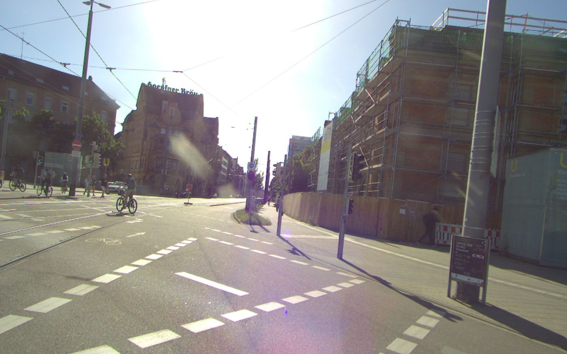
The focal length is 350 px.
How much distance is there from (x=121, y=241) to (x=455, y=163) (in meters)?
20.2

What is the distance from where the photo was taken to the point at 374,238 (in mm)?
17690

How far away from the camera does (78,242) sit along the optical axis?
299 inches

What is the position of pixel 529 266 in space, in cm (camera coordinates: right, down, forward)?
(864, 305, 1252)

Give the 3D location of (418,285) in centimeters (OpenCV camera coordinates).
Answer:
(307, 239, 798)

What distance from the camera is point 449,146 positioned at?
21.8 meters

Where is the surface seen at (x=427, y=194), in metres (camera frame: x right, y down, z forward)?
(8.74, 1.08, 21.73)

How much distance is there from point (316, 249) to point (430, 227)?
6940 millimetres

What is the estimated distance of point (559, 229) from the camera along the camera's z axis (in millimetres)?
12894

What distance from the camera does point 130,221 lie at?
1317 centimetres

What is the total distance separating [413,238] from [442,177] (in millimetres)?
6013

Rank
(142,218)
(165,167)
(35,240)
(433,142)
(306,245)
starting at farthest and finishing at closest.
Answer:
(165,167), (433,142), (142,218), (306,245), (35,240)

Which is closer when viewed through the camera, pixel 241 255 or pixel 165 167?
pixel 241 255

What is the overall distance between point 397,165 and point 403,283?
47.7 ft

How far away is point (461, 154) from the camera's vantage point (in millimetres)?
22183

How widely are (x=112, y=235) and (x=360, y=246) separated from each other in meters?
9.03

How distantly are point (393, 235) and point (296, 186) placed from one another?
51767 mm

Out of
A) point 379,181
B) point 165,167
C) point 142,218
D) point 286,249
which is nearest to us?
point 286,249

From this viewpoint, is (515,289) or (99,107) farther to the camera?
(99,107)

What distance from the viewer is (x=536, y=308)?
23.1ft

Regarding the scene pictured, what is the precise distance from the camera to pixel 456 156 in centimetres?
2219

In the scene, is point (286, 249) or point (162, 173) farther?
point (162, 173)

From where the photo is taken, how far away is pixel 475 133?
743 cm
